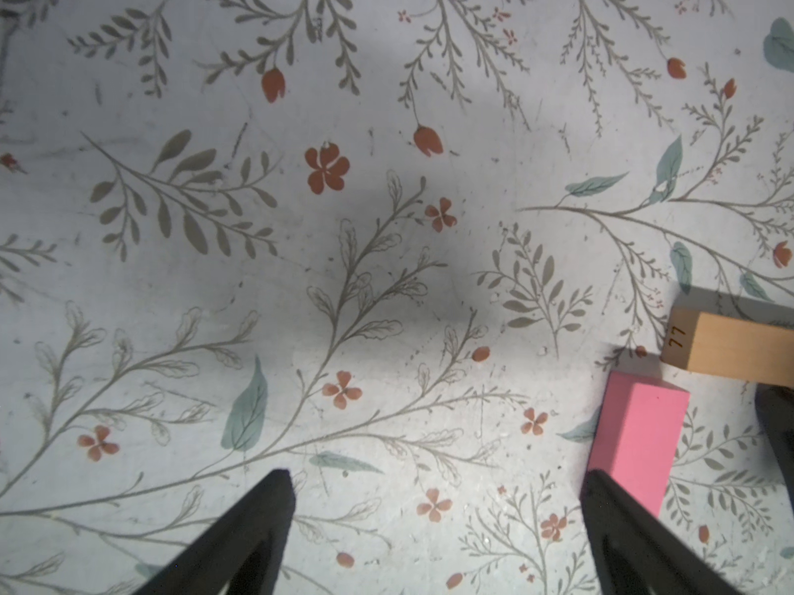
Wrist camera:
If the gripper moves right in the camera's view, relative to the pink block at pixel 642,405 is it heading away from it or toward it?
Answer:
toward it
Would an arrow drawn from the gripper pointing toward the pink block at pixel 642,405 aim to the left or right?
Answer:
right
